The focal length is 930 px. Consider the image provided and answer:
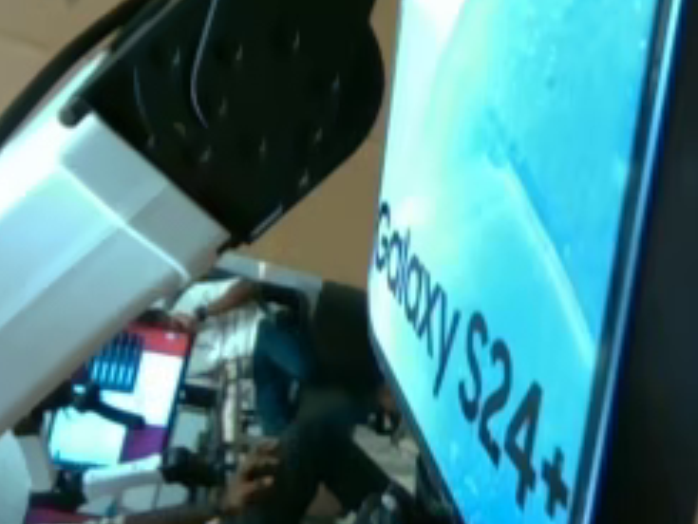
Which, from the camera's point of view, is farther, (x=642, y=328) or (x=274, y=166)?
(x=274, y=166)

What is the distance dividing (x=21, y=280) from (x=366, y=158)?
634 mm

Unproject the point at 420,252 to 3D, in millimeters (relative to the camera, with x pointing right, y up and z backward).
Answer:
(8, 1, -98)

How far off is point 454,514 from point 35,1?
2.520 feet

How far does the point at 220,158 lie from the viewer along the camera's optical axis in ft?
0.760

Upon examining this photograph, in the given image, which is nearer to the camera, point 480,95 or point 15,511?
point 480,95

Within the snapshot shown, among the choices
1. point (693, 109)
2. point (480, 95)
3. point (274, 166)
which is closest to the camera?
point (693, 109)

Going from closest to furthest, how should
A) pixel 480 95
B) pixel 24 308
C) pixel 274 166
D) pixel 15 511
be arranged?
pixel 480 95 → pixel 274 166 → pixel 24 308 → pixel 15 511

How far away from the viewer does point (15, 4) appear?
764 mm

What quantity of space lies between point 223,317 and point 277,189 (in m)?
3.667

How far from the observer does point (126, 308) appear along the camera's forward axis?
25.7cm

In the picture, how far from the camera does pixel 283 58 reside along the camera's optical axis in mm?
220

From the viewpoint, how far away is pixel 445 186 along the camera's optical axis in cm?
8.9

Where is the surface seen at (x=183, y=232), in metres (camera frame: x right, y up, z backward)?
(-0.041, 0.008, -0.244)

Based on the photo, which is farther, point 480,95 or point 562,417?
point 480,95

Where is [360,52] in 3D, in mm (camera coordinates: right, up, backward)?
(3, 51, -223)

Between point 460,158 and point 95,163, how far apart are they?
0.548ft

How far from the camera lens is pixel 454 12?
9.1cm

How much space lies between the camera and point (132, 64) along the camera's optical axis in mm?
223

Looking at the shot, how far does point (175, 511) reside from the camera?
2.317 metres

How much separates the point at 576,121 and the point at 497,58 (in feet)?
0.063

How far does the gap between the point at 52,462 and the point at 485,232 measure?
2965 millimetres

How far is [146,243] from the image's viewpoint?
0.246m
